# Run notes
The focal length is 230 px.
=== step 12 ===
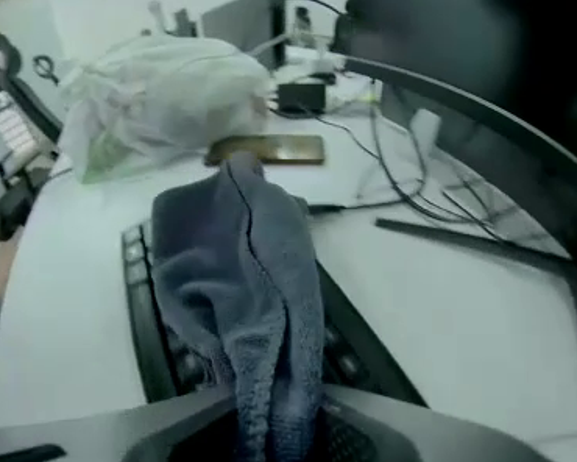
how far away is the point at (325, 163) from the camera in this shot 0.296 m.
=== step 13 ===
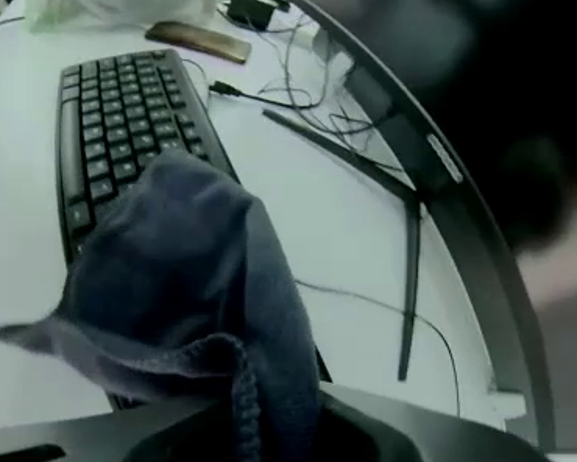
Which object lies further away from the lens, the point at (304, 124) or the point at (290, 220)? The point at (304, 124).
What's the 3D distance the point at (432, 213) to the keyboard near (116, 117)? 0.368 m.
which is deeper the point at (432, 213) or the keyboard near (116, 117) The point at (432, 213).
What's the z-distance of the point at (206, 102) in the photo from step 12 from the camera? 0.289 m.
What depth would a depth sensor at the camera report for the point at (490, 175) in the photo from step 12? 0.240 m.
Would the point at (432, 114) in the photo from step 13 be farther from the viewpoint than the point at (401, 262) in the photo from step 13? No.
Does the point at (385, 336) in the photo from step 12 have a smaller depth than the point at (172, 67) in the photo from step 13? Yes.
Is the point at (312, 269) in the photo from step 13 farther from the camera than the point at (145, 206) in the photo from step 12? No.
